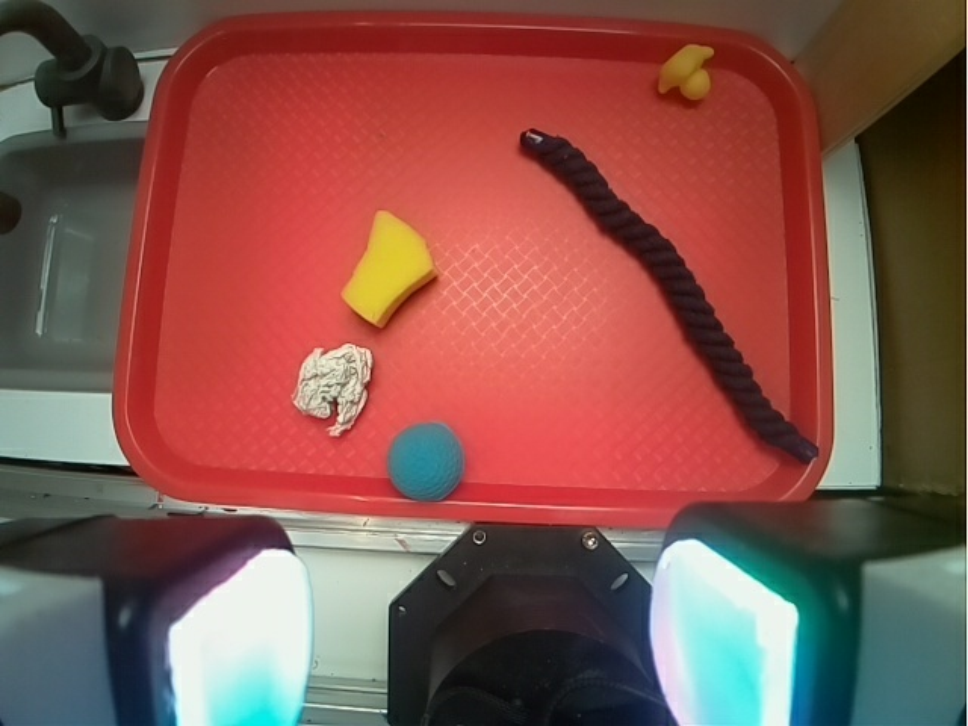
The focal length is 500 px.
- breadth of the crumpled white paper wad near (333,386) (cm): 4.0
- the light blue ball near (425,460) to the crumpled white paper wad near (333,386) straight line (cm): 6.8
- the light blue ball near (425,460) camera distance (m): 0.268
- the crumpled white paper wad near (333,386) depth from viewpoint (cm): 28.3
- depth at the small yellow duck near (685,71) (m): 0.286
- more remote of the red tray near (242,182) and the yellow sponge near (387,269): red tray
